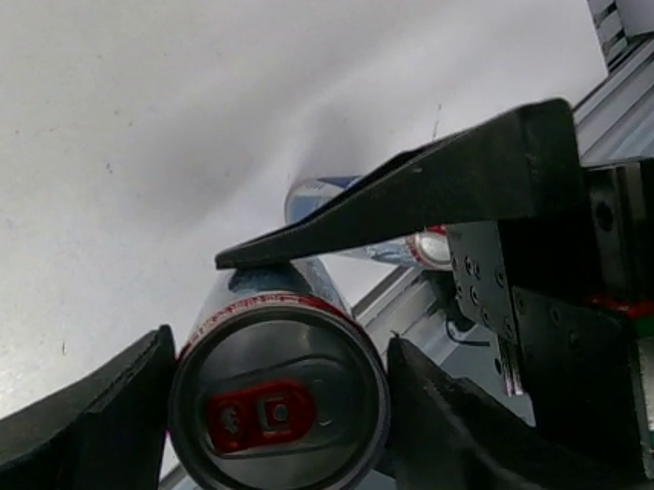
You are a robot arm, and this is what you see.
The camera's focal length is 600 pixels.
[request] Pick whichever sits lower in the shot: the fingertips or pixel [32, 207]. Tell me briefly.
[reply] In the shot, the fingertips appear lower than pixel [32, 207].
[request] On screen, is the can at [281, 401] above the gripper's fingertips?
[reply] No.
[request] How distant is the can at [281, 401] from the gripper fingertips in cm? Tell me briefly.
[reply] Around 2.0 centimeters to the can at [281, 401].
